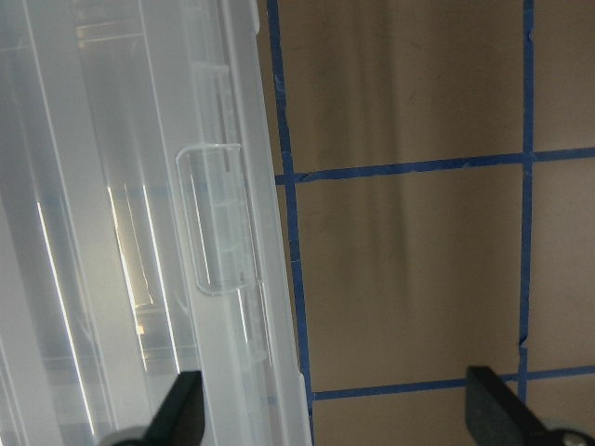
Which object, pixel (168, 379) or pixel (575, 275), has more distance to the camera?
Pixel (575, 275)
